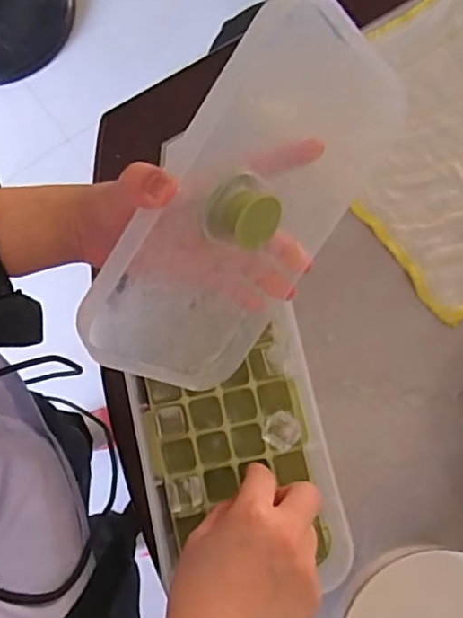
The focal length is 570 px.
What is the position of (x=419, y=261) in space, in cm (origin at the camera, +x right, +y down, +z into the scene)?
(14.5, -3.6, 45.0)

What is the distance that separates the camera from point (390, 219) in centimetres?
45.3

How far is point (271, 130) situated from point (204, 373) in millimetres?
159

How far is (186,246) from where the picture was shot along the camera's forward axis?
1.043 feet

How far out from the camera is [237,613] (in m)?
0.28

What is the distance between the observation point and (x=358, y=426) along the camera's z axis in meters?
0.43

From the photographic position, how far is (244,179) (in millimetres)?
314

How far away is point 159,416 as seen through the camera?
39.0 cm

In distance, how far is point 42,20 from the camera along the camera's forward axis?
4.383 ft

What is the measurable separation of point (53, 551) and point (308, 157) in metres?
0.28

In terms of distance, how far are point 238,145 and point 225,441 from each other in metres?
0.20

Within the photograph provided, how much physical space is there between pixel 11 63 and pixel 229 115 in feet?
4.06

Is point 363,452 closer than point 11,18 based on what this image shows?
Yes

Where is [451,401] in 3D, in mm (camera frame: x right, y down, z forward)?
(161, 68, 429)

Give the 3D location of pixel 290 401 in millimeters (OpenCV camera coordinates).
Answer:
(41, 65, 406)

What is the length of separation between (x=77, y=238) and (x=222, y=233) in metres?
0.09

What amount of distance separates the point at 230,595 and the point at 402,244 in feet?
0.94

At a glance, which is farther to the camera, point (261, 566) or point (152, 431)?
point (152, 431)

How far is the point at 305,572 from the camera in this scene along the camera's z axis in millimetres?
304

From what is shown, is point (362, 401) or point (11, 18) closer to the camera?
point (362, 401)

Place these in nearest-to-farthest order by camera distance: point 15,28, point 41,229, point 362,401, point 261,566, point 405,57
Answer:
point 261,566 < point 41,229 < point 362,401 < point 405,57 < point 15,28

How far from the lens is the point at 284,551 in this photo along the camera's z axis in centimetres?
30.2

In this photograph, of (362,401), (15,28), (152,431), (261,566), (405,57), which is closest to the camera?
(261,566)
